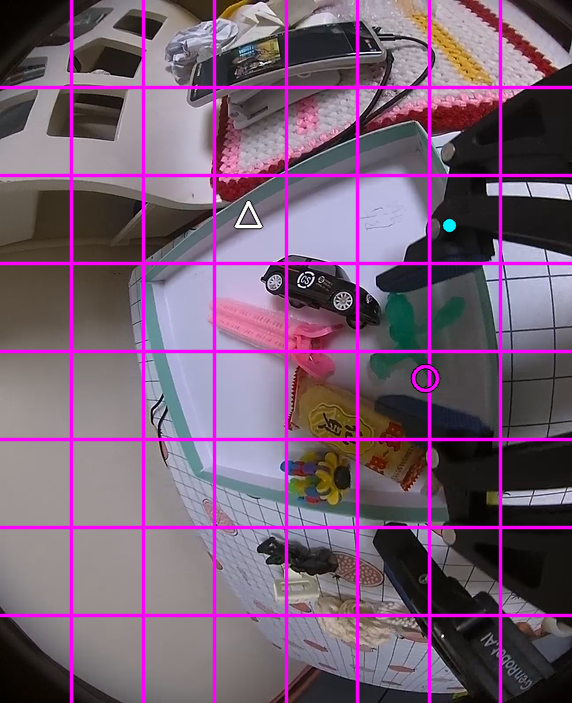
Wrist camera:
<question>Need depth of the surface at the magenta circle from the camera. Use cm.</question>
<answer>15.1 cm</answer>
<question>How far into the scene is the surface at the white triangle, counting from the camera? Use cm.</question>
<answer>18.1 cm</answer>
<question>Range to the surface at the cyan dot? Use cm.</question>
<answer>6.8 cm</answer>
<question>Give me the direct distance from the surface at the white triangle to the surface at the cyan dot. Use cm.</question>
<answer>15.6 cm</answer>
